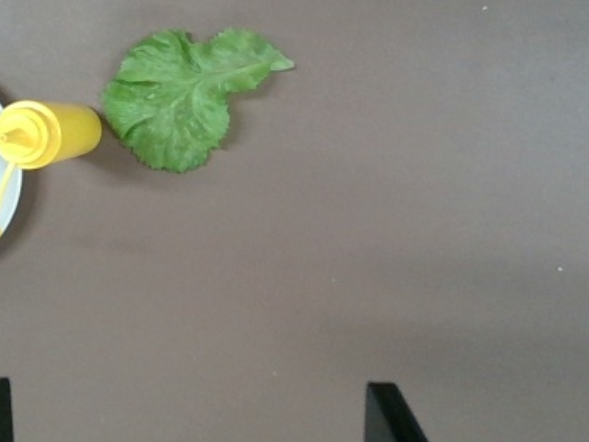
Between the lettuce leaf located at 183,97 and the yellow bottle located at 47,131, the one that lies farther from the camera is the lettuce leaf.
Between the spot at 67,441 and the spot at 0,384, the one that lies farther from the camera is the spot at 67,441.
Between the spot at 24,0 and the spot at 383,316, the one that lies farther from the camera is the spot at 383,316.
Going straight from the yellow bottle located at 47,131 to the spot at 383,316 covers 35.0 centimetres.
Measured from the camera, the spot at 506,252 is 58.6 centimetres away.
